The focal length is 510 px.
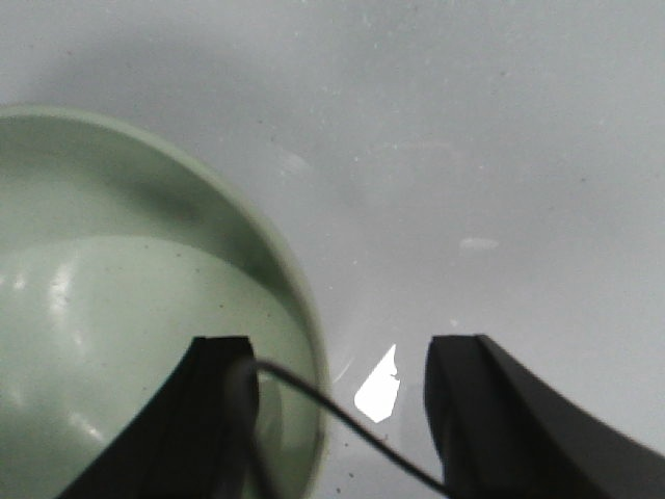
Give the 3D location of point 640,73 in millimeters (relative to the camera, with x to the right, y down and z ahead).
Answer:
(88, -47, 147)

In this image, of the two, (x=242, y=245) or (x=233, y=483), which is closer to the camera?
(x=233, y=483)

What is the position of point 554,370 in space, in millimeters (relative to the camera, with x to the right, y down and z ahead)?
(71, 42, 164)

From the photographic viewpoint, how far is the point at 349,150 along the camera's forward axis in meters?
0.16

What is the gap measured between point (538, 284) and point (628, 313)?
2.7 centimetres

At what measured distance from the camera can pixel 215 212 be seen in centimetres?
15.2

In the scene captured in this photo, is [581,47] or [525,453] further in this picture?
[581,47]

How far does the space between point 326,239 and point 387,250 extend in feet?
0.07

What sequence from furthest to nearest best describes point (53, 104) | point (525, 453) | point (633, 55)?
point (53, 104)
point (633, 55)
point (525, 453)

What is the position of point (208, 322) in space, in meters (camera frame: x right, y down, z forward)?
(-0.040, 0.028, 0.170)

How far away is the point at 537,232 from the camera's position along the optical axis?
0.518 ft

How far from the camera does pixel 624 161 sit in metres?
0.15

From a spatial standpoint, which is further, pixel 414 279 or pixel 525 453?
pixel 414 279

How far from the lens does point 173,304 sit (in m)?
0.17

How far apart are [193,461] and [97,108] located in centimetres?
13.4

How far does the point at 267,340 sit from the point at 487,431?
95 mm

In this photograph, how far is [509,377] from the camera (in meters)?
0.09

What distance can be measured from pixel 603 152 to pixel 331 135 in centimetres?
8.0

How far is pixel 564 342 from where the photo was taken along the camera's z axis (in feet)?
0.53

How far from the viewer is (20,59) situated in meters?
0.17

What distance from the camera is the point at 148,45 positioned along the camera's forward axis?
0.541 ft

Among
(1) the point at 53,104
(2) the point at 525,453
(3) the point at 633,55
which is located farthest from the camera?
(1) the point at 53,104

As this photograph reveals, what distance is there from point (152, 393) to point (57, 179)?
7.9cm
